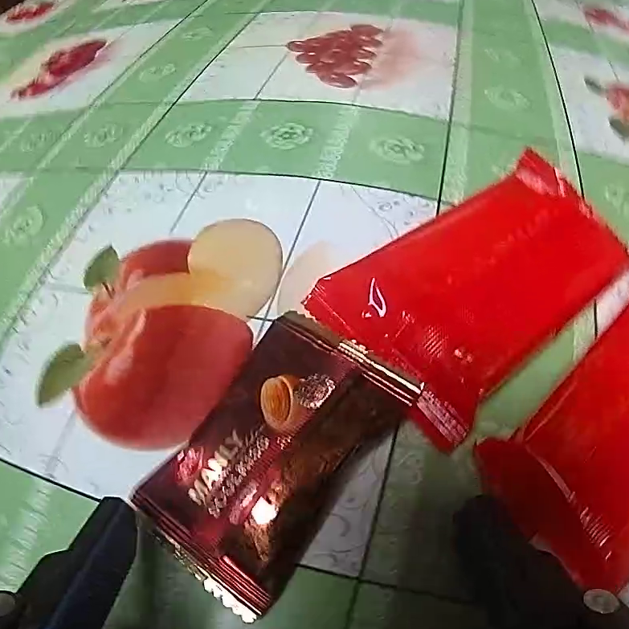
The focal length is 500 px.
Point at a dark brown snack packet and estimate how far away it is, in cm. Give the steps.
Pixel: (282, 452)
Edge pixels: (189, 570), (350, 340)
Size in the image = √((350 - 189)² + (570 - 340)²) = 281 px
True size ≈ 7.3 cm
Depth = focal length × true size / size in the image = 500 × 7.3 / 281 = 13.0 cm
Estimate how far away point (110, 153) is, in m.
0.212
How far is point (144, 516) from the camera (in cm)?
12.1
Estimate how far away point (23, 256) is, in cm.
18.4
